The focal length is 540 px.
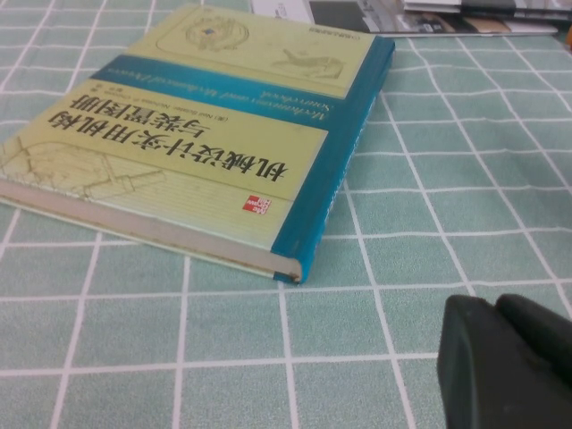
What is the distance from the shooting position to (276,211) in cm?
29.0

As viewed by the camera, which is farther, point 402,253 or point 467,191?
point 467,191

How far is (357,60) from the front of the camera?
16.79 inches

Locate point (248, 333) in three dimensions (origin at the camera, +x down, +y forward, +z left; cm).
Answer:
(5.4, 25.7, 1.5)

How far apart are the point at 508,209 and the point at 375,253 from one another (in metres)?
0.10

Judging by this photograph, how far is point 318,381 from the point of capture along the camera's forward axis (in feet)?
0.79

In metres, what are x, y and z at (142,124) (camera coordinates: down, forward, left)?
(-0.061, 0.344, 0.087)

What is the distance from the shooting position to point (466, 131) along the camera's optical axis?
1.301 feet

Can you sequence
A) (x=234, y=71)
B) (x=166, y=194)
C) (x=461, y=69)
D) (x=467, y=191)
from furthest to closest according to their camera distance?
(x=461, y=69) > (x=234, y=71) > (x=467, y=191) > (x=166, y=194)

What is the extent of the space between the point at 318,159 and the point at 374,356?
0.13 metres

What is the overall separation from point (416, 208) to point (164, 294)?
0.520 ft

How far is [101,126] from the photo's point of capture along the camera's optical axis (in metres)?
0.34

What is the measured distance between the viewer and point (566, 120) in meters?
0.41

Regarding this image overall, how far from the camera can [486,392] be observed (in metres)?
0.07

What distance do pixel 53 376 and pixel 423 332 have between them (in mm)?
169

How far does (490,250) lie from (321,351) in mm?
121

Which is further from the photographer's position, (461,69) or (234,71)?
(461,69)

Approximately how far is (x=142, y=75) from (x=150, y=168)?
4.37 inches

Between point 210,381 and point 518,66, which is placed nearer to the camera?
point 210,381

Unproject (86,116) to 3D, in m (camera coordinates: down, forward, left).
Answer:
(-0.067, 0.348, 0.124)

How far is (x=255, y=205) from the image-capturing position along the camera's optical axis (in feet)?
0.96

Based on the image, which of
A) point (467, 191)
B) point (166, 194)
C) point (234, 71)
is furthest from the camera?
point (234, 71)

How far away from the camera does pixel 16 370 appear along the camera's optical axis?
23.8 centimetres
